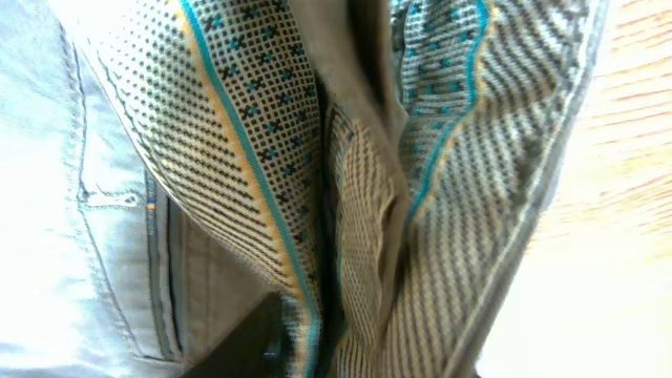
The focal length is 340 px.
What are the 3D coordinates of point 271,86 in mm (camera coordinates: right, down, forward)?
(-26, -41, 136)

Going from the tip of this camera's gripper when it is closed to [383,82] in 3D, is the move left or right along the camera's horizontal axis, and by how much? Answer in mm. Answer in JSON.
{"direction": "right", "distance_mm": 22}

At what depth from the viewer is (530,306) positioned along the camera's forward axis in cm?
21.7

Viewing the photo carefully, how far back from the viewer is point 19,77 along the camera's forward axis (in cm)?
15.0

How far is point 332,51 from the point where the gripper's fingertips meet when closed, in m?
0.105

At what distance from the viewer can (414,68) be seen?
0.521 ft

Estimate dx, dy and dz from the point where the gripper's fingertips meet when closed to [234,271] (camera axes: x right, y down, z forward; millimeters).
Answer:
(-56, 11, 92)

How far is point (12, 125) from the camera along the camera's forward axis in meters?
0.158

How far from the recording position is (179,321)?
19.9cm

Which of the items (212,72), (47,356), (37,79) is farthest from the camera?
(47,356)

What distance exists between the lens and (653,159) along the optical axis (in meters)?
0.187

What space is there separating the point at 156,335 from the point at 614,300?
0.959 ft

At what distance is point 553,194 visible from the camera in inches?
7.44

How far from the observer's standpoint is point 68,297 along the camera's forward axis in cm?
20.1

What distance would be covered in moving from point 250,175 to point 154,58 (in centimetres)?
5.8

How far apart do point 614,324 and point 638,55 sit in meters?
0.177

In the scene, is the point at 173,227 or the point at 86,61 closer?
the point at 86,61

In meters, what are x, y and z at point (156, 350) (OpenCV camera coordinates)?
(-0.109, 0.096, 0.204)

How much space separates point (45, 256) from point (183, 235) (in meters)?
0.083

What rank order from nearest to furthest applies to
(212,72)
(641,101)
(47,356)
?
1. (212,72)
2. (641,101)
3. (47,356)

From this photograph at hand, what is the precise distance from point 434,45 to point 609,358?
25.6cm

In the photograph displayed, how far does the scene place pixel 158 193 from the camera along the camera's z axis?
0.174m

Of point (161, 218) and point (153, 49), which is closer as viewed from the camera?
point (153, 49)

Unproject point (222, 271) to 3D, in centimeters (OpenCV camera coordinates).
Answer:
(-6.4, 4.5, 18.7)

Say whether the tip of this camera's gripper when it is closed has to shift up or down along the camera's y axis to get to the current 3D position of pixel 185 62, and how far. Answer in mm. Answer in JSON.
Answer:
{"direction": "up", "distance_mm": 81}

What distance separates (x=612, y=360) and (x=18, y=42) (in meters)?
0.392

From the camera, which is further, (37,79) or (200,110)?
(37,79)
